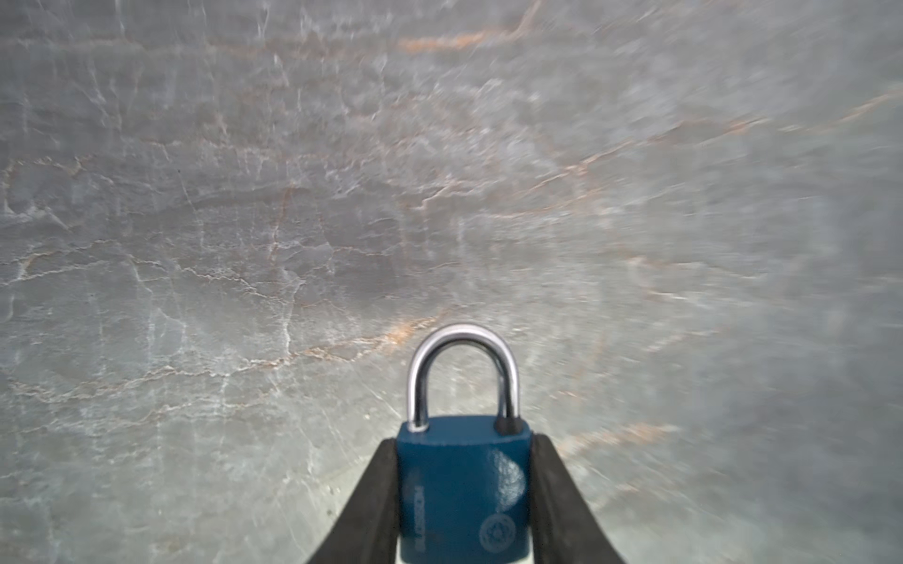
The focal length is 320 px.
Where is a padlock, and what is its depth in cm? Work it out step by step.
Location: (462, 455)
Endpoints: (396, 443), (530, 443)
Apparent size = 530 − 396 = 134 px
Physical size ≈ 3.5 cm
Distance from the camera = focal length × physical size / apparent size = 320 × 3.5 / 134 = 8.4 cm
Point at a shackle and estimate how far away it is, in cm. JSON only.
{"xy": [462, 333], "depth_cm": 8.8}
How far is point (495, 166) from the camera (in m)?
0.202
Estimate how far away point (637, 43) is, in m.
0.220
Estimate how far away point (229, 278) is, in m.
0.179
